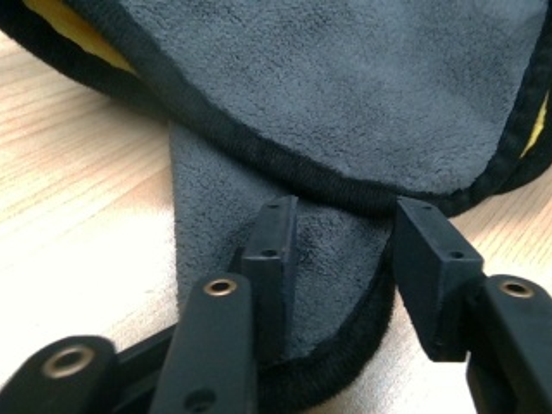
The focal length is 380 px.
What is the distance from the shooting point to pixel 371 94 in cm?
12.0

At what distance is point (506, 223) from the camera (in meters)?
0.14

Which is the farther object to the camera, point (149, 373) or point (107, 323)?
point (107, 323)

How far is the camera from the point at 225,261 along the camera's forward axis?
0.318 feet

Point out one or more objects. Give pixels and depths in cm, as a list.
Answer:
- folded cloth (357,95): 11.9 cm

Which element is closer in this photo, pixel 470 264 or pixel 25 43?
pixel 470 264

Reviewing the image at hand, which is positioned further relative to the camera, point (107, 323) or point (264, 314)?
point (107, 323)

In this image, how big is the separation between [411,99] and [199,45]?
0.07m

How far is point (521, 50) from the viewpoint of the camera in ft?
0.44

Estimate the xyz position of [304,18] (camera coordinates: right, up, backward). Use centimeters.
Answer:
(0.9, 6.0, -11.7)

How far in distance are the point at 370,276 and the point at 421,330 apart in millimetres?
23

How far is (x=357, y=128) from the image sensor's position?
11.4 centimetres

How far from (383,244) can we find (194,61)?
0.07 m

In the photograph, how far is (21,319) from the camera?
10.2cm

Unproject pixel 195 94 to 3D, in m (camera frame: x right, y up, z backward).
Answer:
(-0.022, 0.031, -0.104)

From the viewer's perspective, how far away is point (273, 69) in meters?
0.11

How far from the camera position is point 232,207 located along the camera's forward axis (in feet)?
0.34

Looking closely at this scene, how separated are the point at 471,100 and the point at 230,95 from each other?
8.3cm
